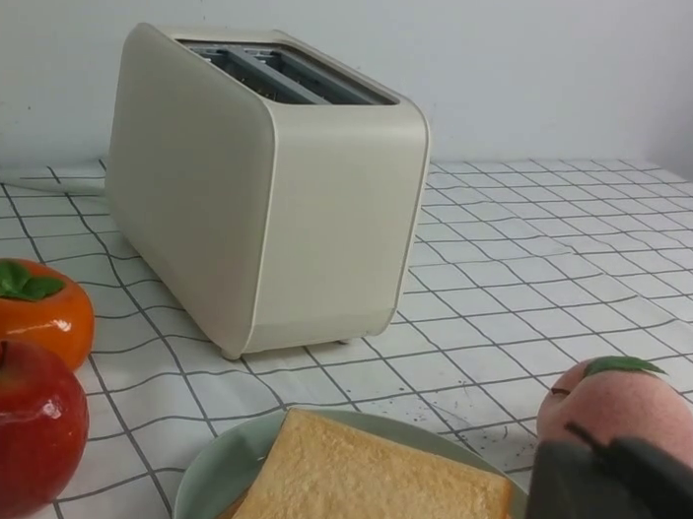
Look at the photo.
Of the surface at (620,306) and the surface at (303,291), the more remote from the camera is the surface at (620,306).
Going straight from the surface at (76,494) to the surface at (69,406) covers 5.8 cm.
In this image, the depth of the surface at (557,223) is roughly 89.2 cm.
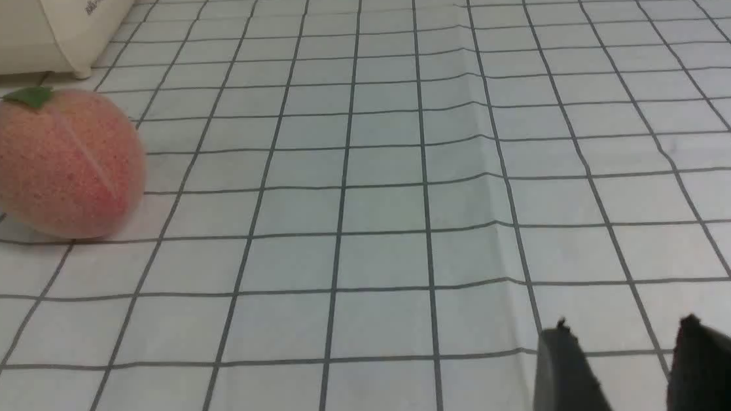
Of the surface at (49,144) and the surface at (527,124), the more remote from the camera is the surface at (527,124).
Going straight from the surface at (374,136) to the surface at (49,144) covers 18.0 cm.
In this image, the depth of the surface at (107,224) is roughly 29.8 cm.
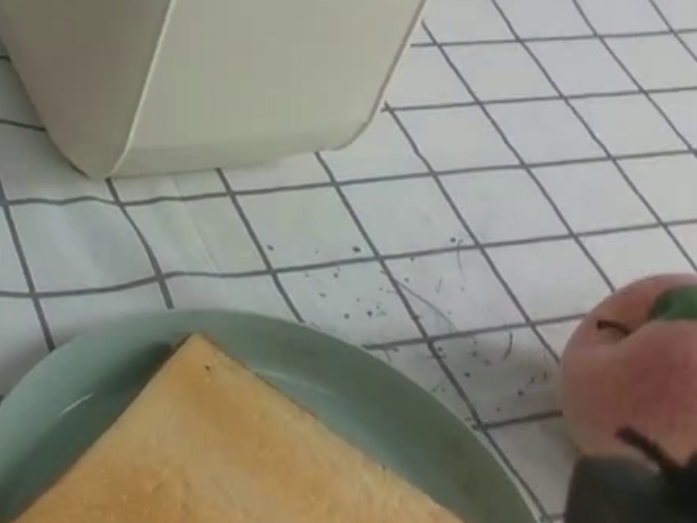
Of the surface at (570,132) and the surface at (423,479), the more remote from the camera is the surface at (570,132).
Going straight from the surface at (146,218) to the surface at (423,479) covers 13.8 cm.
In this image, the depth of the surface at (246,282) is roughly 51.1 cm.
